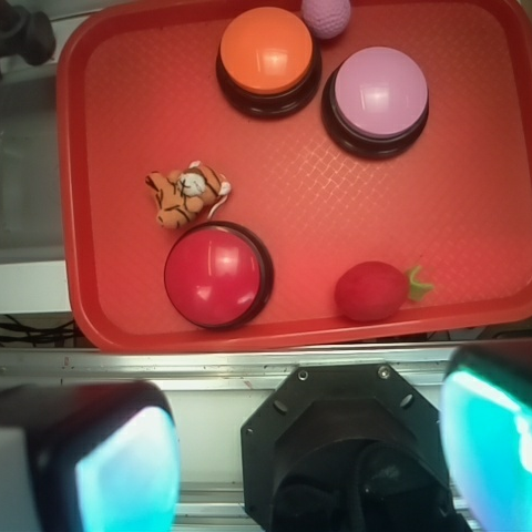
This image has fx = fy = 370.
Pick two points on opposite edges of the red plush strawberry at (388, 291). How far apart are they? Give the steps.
Real size ~ 7.5 cm
Edges: (335, 291), (428, 291)
Size in pixels = 428 - 335 = 93 px
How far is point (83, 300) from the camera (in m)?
0.28
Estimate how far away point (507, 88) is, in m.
0.30
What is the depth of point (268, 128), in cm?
29.4
